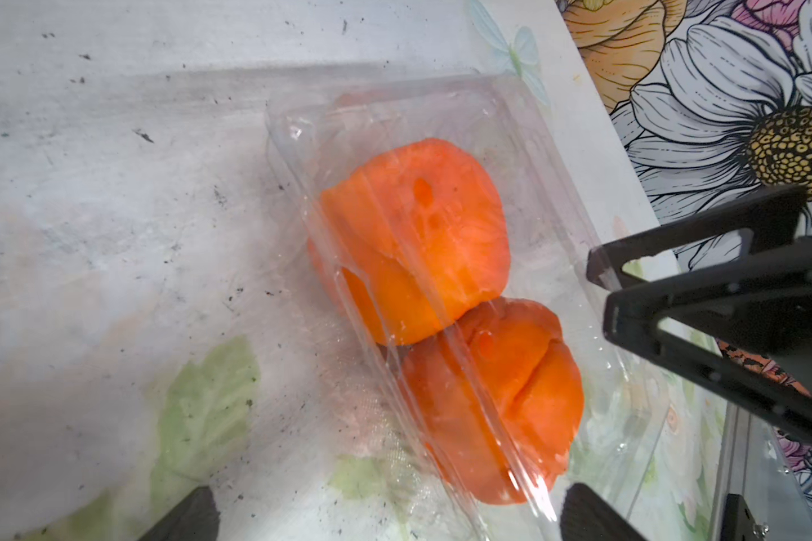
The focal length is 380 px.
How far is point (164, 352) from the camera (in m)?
0.125
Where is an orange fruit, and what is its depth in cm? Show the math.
Location: (415, 213)
Edge pixels: (389, 151), (453, 321)
Size in the image = sqrt((453 - 389)^2 + (321 - 151)^2) = 182 px
True size ≈ 6.4 cm
Distance from the camera = focal length * true size / size in the image = 380 * 6.4 / 182 = 13.4 cm
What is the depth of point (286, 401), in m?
0.144
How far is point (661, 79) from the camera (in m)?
0.447
